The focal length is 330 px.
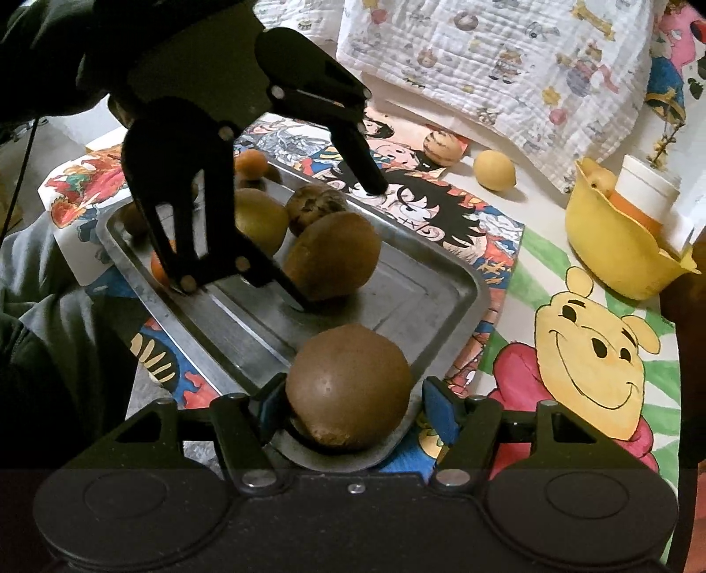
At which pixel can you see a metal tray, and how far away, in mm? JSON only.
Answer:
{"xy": [446, 282], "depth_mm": 261}

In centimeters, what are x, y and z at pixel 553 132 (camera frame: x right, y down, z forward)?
(27.8, -24.4, 36.2)

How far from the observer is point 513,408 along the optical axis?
7.83 inches

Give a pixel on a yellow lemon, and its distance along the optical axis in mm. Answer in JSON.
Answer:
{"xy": [494, 170], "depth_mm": 389}

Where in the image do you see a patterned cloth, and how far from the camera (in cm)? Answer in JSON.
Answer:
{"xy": [508, 53], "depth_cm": 33.1}

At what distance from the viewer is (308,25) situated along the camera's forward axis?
0.43m

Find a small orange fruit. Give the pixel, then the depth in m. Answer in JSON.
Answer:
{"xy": [252, 163], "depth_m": 0.308}

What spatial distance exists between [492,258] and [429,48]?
35.5cm

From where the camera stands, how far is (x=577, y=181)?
0.32 m

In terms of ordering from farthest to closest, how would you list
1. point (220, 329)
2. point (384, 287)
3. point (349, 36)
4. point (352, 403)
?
1. point (349, 36)
2. point (384, 287)
3. point (220, 329)
4. point (352, 403)

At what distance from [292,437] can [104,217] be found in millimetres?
259

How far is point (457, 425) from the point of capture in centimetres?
9.6

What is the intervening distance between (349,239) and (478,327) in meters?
0.11

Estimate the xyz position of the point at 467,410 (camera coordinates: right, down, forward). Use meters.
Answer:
(0.036, 0.035, 0.101)

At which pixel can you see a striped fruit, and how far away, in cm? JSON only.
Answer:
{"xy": [444, 148], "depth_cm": 40.3}

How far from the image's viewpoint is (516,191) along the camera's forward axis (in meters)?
0.44

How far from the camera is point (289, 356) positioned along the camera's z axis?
19.3 cm

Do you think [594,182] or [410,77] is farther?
[410,77]

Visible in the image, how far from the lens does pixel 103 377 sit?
15.3 cm

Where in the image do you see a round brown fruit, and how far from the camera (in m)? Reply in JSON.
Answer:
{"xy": [349, 390], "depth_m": 0.116}

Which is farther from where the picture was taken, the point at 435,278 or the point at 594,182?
the point at 594,182

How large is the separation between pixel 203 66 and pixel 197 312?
14.8cm

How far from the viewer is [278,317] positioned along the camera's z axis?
21.3 cm
